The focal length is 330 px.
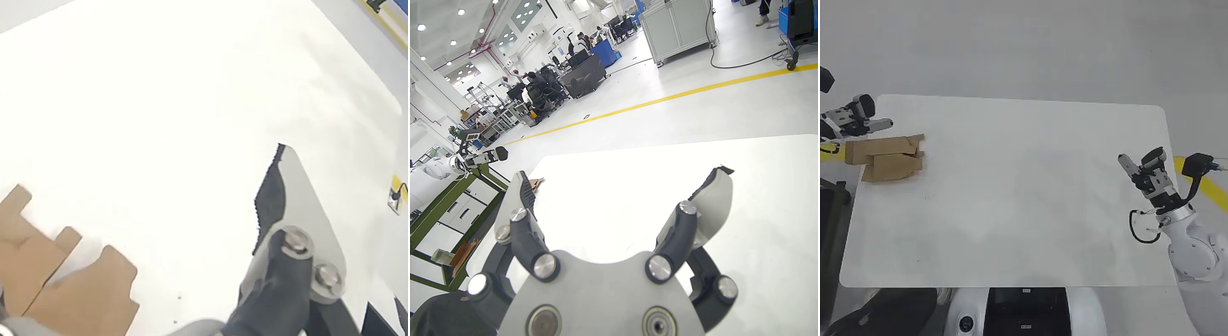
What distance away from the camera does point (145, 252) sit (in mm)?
334

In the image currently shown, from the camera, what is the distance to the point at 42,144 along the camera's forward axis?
0.985ft

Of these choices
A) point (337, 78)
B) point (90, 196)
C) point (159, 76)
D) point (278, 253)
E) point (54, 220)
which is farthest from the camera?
point (337, 78)

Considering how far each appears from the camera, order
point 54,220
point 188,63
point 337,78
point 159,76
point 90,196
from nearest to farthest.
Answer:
point 54,220, point 90,196, point 159,76, point 188,63, point 337,78

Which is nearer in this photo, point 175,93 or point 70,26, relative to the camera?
point 70,26

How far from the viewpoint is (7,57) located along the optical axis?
304mm

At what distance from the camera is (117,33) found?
41.7 cm

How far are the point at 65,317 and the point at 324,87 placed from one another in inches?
24.89

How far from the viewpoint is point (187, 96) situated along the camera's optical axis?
1.501 feet

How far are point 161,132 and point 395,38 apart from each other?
318.4cm

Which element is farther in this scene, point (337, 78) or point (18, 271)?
point (337, 78)

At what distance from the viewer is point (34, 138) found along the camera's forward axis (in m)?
0.296

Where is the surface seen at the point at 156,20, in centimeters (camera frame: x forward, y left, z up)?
(47.3, 6.7, 22.2)

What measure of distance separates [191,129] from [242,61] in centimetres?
20.0

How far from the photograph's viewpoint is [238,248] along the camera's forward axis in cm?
41.9

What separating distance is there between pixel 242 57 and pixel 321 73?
22.2cm

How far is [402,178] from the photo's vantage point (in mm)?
2089

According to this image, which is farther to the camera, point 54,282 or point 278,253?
point 54,282

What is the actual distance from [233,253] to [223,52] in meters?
0.317

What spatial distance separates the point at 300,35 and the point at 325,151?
0.271 metres

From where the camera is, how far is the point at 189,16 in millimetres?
526

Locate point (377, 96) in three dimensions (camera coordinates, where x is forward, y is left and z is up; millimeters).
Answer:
(834, -390, 165)

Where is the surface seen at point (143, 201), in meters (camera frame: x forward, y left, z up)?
(0.356, 0.064, -0.037)
